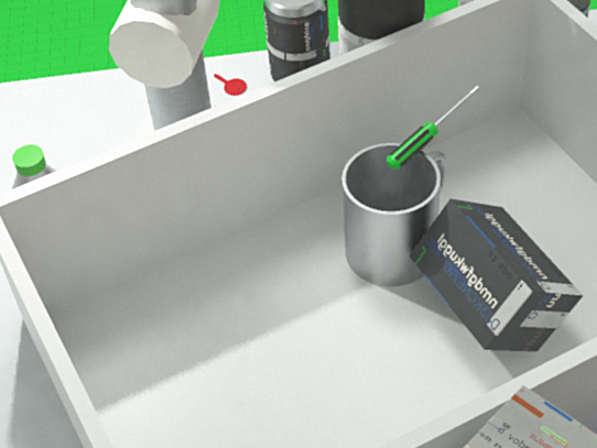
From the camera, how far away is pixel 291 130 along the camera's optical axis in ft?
3.723

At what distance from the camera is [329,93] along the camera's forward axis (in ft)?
3.694

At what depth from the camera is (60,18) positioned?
276.6 centimetres

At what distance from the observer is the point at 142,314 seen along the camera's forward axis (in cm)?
113.5

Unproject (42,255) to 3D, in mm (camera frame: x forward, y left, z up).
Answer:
(1081, 241, -30)

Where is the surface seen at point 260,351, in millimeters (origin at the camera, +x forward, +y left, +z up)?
(1098, 36, -122)

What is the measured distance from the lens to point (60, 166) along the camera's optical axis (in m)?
1.280

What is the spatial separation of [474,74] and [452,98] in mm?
34

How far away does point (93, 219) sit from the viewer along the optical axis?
1082 mm

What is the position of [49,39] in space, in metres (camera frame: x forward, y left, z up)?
(2.717, 0.591, 0.439)

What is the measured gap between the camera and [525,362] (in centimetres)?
107.3

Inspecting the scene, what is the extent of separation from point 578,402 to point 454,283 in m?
0.182

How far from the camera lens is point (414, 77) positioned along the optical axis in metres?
1.173

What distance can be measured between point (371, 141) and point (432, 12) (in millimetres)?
1559

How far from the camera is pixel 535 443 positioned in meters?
0.774

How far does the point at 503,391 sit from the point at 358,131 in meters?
0.403
